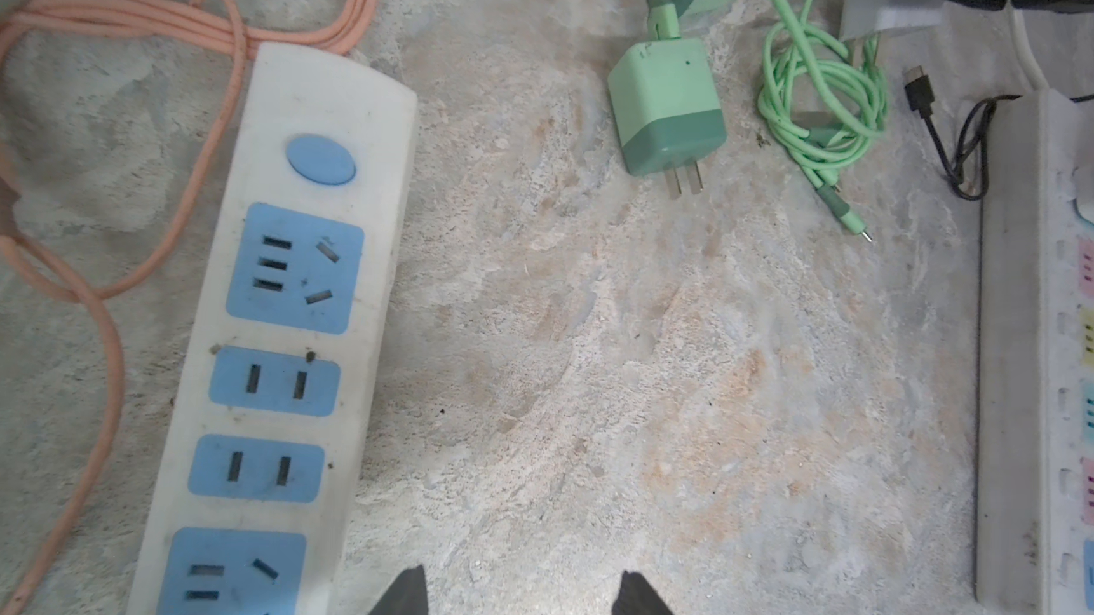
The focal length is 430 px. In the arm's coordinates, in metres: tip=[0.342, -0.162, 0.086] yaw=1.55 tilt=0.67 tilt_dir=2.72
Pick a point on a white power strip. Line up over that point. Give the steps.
White power strip: pixel (266, 436)
Where the gripper would land: (459, 512)
Offset right in the image: about -0.062 m
Offset up in the image: about 0.031 m
Image right, in the arm's axes = (cos(yaw), sin(yaw)) = (cos(1.55), sin(1.55)) = (0.021, 1.000)
Image up, in the arm's axes = (-sin(yaw), cos(yaw)) = (-1.000, 0.021)
Move = offset right * image right + offset up * image up = -0.062 * (0.021, 1.000) + 0.031 * (-1.000, 0.021) = (-0.032, -0.061) m
Goal = tip + move = (0.342, -0.162) + (-0.032, -0.061) = (0.310, -0.223) m
Length of the move = sqrt((-0.032)^2 + (-0.061)^2) = 0.069 m
Already lined up (within 0.02 m)? 0.069 >= 0.02, so no
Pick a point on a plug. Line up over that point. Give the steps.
Plug: pixel (660, 84)
Where the gripper would land: (459, 512)
Offset right in the image: about 0.079 m
Offset up in the image: about 0.167 m
Image right, in the arm's axes = (cos(yaw), sin(yaw)) = (cos(1.55), sin(1.55)) = (0.021, 1.000)
Image up, in the arm's axes = (-sin(yaw), cos(yaw)) = (-1.000, 0.021)
Move = offset right * image right + offset up * image up = 0.079 * (0.021, 1.000) + 0.167 * (-1.000, 0.021) = (-0.165, 0.083) m
Goal = tip + move = (0.342, -0.162) + (-0.165, 0.083) = (0.177, -0.079) m
Length of the move = sqrt((-0.165)^2 + 0.083^2) = 0.185 m
Already lined up (within 0.02 m)? 0.185 >= 0.02, so no
